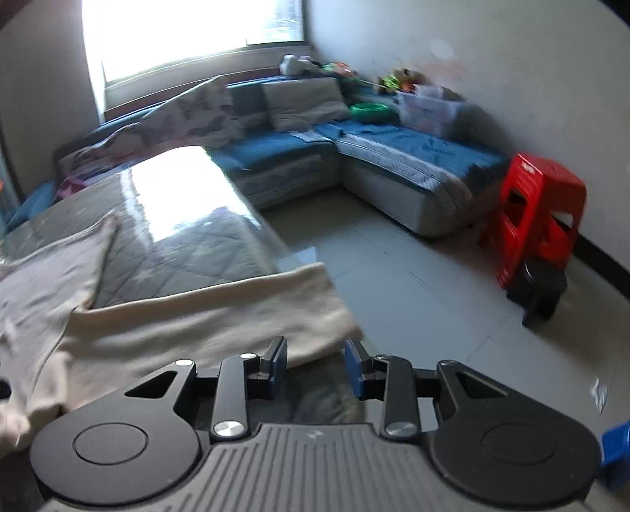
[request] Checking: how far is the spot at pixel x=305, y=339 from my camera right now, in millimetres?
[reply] about 188 mm
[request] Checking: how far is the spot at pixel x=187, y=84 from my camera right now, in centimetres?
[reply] about 185.3 cm
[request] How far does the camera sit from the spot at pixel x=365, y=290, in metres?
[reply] about 1.150 m
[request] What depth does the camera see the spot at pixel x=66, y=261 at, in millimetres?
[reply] about 282 mm
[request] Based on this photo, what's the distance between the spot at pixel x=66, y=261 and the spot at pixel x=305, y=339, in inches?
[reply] about 13.5 in
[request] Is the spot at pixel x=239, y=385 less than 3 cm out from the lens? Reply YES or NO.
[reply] NO
